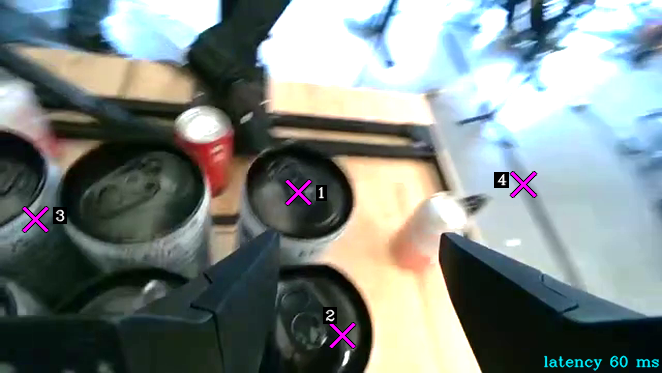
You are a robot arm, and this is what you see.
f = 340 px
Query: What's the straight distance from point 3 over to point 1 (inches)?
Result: 4 inches.
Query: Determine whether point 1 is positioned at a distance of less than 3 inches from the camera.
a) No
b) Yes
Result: a)
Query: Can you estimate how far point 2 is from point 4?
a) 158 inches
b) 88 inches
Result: b)
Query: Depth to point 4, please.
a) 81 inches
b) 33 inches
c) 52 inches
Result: a)
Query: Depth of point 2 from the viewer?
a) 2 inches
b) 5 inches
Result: b)
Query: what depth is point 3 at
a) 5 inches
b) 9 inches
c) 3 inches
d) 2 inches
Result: a)
